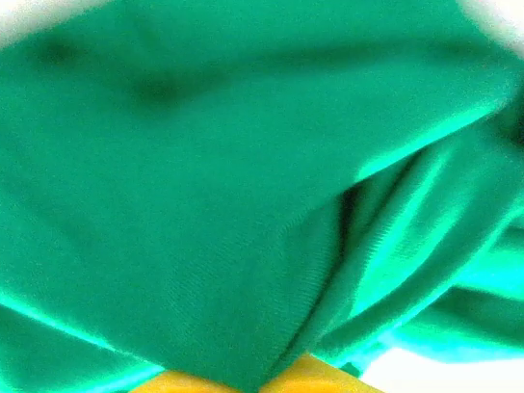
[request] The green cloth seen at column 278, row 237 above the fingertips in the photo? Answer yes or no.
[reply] yes
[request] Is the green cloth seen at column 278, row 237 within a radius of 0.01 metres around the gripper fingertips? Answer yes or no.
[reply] no
